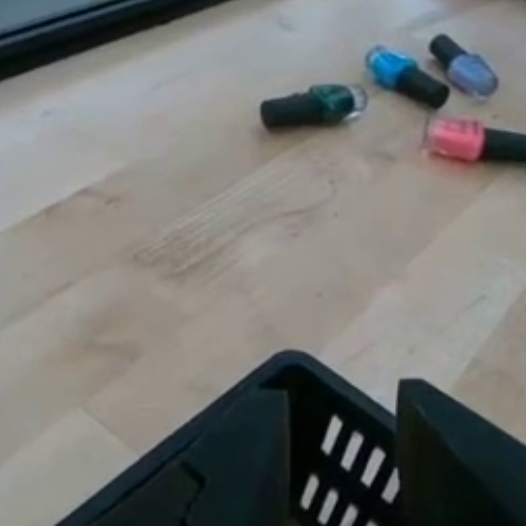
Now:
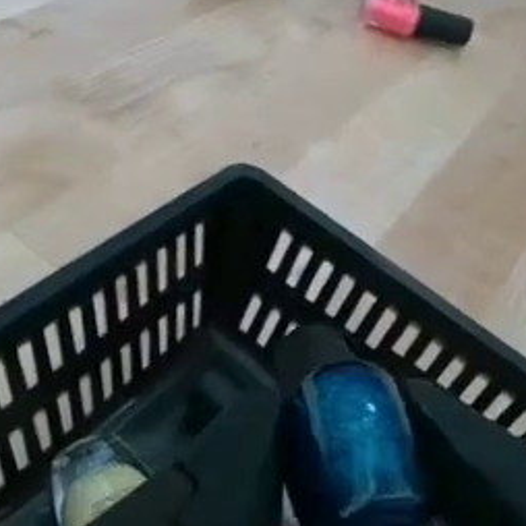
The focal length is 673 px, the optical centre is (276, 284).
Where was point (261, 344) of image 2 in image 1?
[322, 524]
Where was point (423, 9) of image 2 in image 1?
[487, 132]
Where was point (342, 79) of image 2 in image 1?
[408, 213]
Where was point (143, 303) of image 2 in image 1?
hidden
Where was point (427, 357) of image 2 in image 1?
out of view
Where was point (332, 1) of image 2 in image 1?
[396, 131]
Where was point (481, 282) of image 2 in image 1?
out of view
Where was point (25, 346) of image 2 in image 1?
out of view
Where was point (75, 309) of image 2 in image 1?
hidden
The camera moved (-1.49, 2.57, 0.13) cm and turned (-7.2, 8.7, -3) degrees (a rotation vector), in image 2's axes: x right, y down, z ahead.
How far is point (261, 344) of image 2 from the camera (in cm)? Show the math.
Same point in image 1: (322, 524)
Lens distortion: small
Corrected for the turn = (322, 524) rotated by (7.2, -8.7, 3) degrees = (210, 432)
Shift in y = 432 - 344 = 88 px
Pixels from centre = 432 - 284 = 148 px
Depth = (focal length × move down - pixels from centre × move ahead) / shift = (673 × 2.57 - 148 × 0.13) / 88 = (1729.61 - 19.24) / 88 = 1710.37 / 88 = 19.4 cm
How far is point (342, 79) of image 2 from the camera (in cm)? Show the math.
Same point in image 1: (408, 213)
Lens distortion: small
Corrected for the turn = (408, 213) rotated by (7.2, -8.7, 3) degrees = (311, 132)
Shift in y = 132 - 79 = 53 px
Pixels from centre = 132 - 284 = -152 px
Depth = (focal length × move down - pixels from centre × move ahead) / shift = (673 × 2.57 - (-152) × 0.13) / 53 = (1729.61 - (-19.76)) / 53 = 1749.37 / 53 = 33.0 cm
